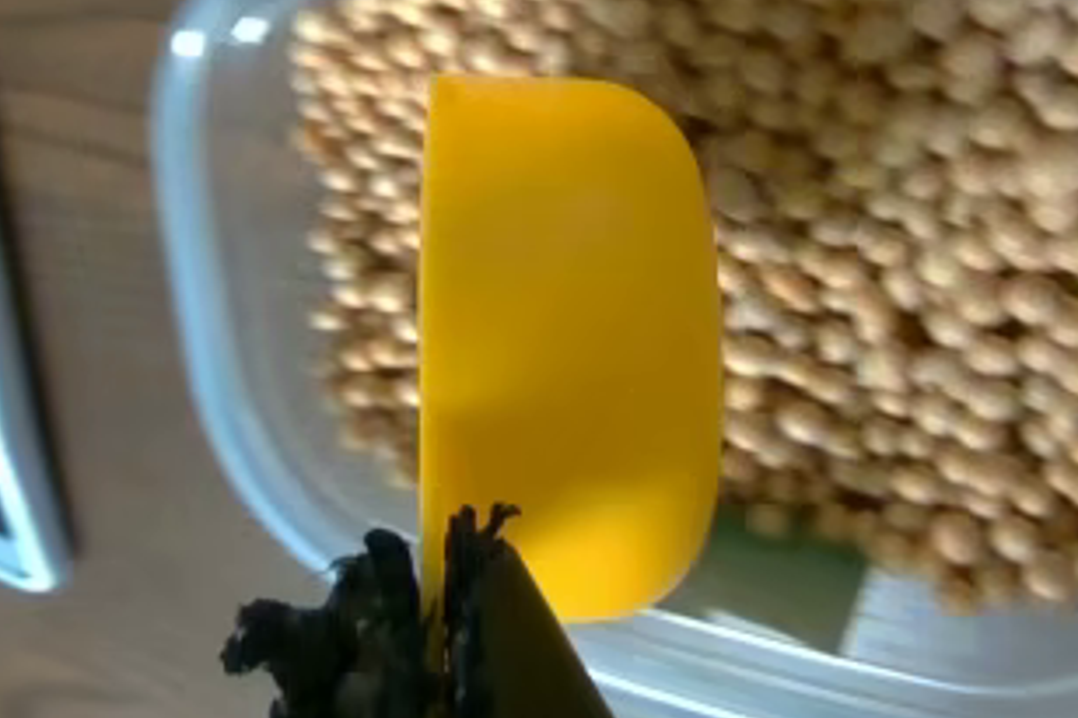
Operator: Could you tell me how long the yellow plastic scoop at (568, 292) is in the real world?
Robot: 5.8 cm
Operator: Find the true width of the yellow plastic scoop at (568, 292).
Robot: 3.2 cm
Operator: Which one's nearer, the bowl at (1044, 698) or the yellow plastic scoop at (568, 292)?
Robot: The yellow plastic scoop
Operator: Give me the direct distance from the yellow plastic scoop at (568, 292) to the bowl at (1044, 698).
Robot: 8.6 cm
